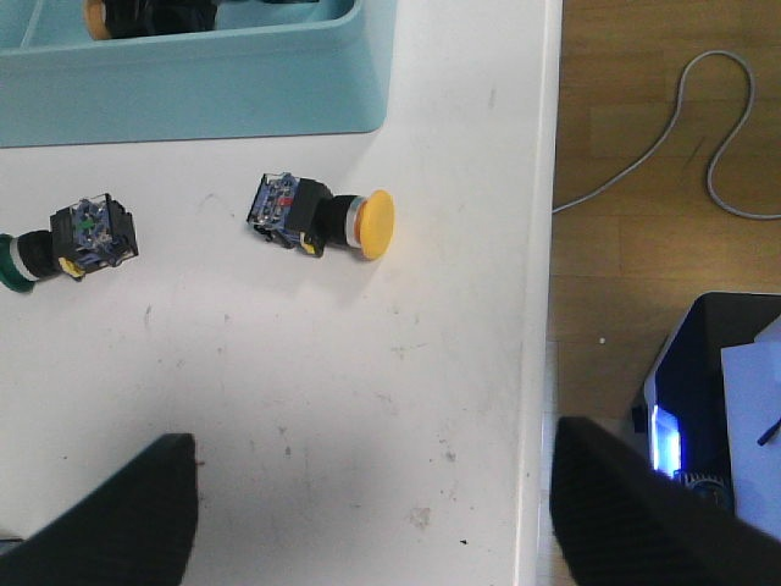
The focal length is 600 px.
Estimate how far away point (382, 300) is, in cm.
34.2
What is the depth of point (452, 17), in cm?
39.6
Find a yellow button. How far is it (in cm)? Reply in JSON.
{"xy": [378, 213], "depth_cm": 33.0}
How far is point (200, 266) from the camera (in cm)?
37.2
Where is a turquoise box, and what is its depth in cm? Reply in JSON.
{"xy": [281, 70], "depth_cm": 31.8}
